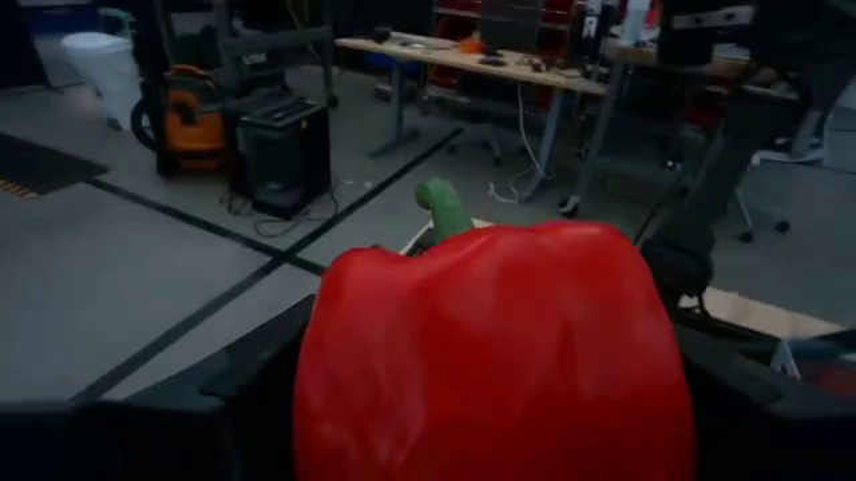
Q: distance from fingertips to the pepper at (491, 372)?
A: approx 0.046 meters
